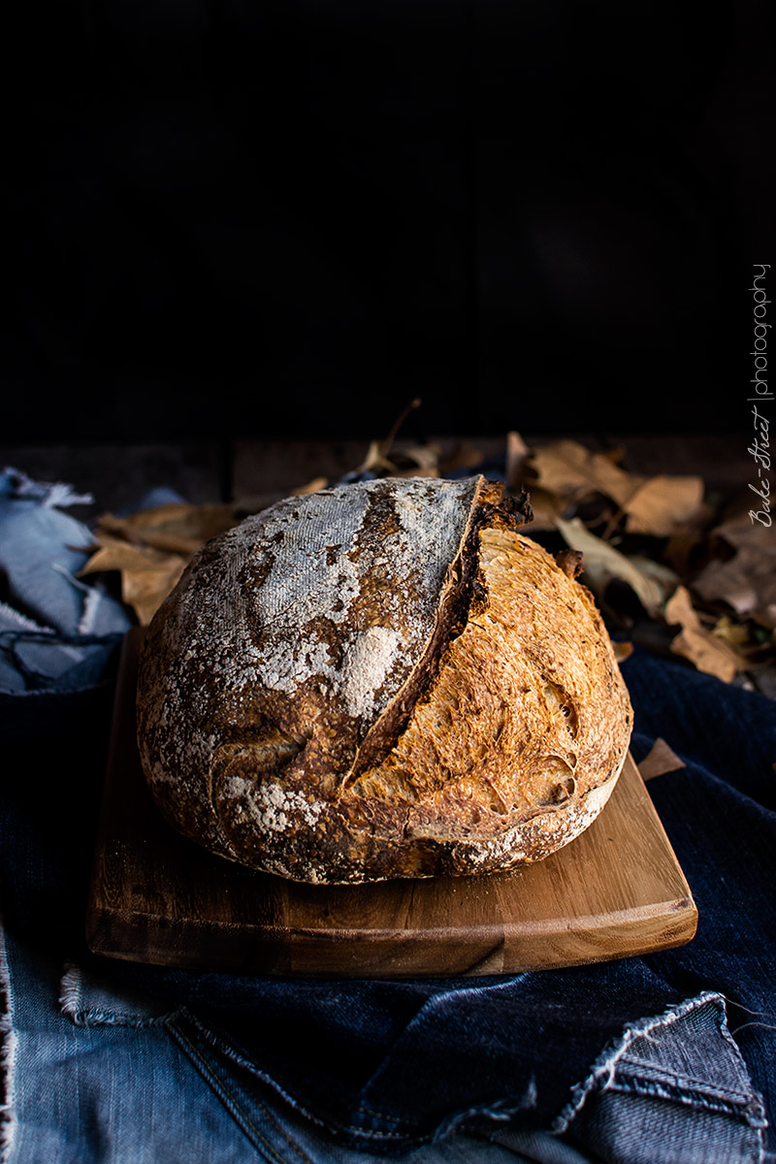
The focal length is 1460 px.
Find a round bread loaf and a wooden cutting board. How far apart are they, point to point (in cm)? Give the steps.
Round bread loaf: at (382, 687), depth ≈ 57.2 cm
Wooden cutting board: at (379, 916), depth ≈ 59.5 cm
Difference in the image plane ≈ 9.5 cm
Depth difference = 59.5 − 57.2 = 2.3 cm
Distance = √(difference in the image plane² + depth difference²) = √(9.5² + 2.3²) = 9.8 cm
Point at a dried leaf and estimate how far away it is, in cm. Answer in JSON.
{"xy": [619, 485], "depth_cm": 97.5}
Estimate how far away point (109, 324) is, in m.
1.32
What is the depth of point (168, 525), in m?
0.93
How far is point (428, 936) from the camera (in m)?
0.59
